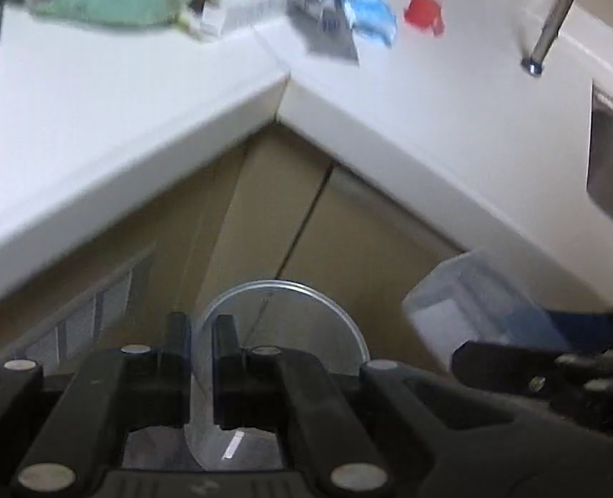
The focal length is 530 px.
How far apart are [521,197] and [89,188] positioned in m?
0.282

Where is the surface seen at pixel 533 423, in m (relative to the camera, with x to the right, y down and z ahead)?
(0.037, 0.028, 0.076)

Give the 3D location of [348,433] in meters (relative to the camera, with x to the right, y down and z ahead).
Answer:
(0.007, 0.027, 0.076)

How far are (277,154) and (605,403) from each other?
1.100 ft

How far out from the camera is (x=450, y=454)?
6.9 centimetres

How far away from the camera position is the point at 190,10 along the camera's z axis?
0.338 meters

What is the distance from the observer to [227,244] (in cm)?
51.8

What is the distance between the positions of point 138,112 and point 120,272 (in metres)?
0.142

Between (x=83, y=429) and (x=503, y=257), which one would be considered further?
(x=503, y=257)

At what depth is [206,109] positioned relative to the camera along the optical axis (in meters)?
0.296

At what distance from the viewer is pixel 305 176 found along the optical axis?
42.4cm

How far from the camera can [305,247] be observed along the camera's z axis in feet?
1.527

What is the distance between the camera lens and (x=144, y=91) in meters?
0.289

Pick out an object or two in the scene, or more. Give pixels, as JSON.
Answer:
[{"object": "cup", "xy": [282, 326]}]

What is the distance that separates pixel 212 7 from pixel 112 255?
188mm

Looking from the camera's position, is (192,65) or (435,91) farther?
(435,91)

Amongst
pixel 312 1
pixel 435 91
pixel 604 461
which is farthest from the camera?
pixel 435 91

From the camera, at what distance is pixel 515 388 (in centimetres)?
17.6
